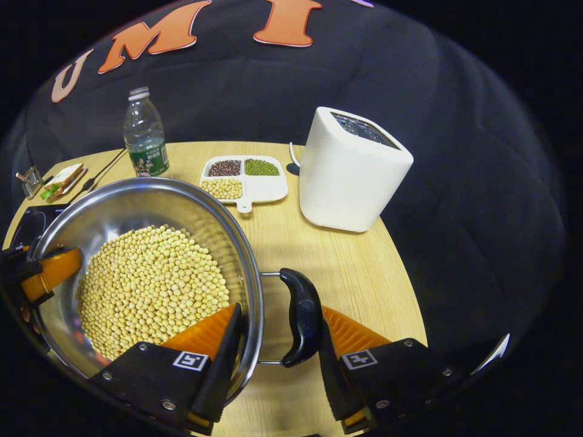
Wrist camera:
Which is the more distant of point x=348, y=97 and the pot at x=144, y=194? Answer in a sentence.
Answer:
Comparing the pot at x=144, y=194 and point x=348, y=97, the more distant object is point x=348, y=97.
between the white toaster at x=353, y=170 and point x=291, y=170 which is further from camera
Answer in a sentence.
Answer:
Between the white toaster at x=353, y=170 and point x=291, y=170, the more distant from the lens is point x=291, y=170.
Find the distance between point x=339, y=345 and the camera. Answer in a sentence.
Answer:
Seen from the camera, point x=339, y=345 lies at a depth of 75mm.
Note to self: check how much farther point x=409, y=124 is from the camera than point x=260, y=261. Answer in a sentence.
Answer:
Relative to point x=260, y=261, point x=409, y=124 is further back by 325mm.
